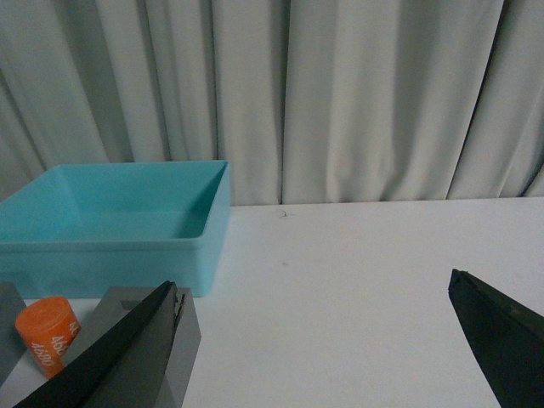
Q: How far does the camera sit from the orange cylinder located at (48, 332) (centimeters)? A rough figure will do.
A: It's about 32 cm away.
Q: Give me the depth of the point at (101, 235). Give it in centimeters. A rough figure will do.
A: Estimated at 58 cm.
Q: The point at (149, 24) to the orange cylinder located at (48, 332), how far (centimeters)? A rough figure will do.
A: Around 43 cm, point to point.
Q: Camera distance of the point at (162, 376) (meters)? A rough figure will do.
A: Depth: 0.09 m.
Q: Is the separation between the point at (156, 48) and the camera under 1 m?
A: Yep.
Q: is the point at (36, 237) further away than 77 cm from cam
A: Nope.
